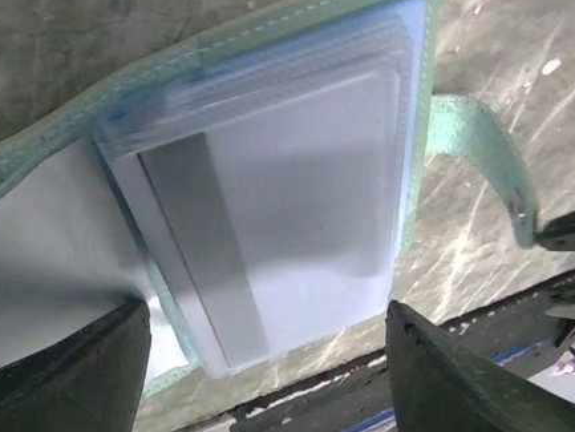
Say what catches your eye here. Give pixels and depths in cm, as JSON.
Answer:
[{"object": "cards", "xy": [263, 314], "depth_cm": 15.0}]

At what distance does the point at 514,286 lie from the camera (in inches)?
11.96

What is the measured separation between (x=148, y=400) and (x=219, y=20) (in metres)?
0.123

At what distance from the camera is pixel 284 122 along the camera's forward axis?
4.44 inches

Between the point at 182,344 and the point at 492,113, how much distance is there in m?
0.114

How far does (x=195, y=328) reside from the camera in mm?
143

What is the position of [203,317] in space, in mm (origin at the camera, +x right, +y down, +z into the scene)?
(-21, 25, 141)

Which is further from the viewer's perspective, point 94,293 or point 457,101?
point 457,101

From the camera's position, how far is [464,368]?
0.095m

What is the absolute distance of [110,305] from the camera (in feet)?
0.453

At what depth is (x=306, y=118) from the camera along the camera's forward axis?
4.50 inches

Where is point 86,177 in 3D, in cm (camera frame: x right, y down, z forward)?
(-4.0, -0.8, 11.4)

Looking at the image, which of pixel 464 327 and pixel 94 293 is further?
pixel 464 327

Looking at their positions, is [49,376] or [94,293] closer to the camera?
[49,376]

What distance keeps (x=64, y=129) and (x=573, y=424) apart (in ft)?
0.312

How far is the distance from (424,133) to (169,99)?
0.280 ft

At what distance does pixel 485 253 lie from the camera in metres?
0.254

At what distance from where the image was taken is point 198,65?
11.2 cm
